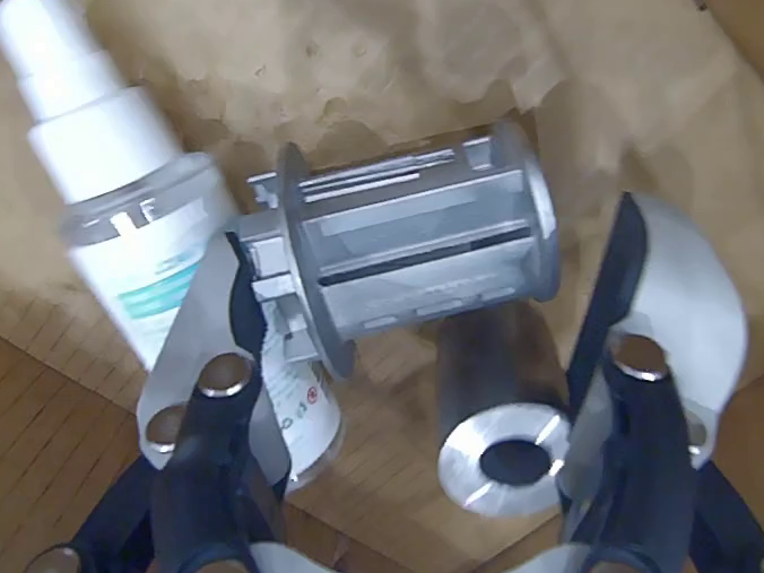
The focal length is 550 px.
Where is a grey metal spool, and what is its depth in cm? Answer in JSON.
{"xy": [404, 244], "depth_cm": 10.7}
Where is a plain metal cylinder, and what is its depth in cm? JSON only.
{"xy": [494, 453], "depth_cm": 12.1}
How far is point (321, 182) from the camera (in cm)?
11.4
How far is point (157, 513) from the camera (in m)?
0.070
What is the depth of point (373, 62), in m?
0.146
